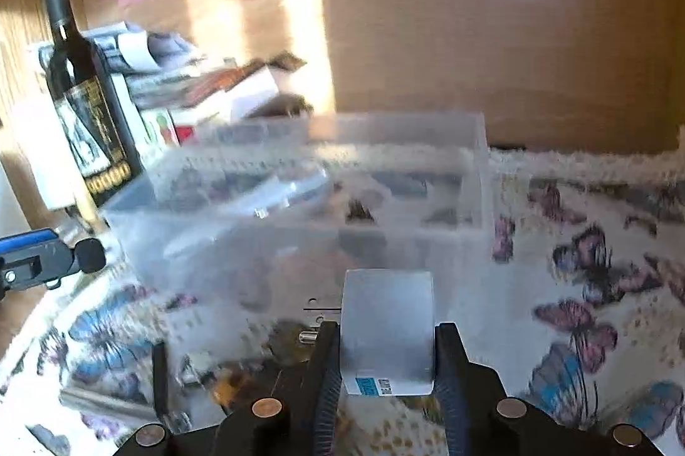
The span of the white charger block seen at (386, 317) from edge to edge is 0.028 m.
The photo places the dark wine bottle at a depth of 0.300 m.
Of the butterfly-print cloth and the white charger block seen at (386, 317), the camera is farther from the butterfly-print cloth.
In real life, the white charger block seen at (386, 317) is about 0.039 m long.
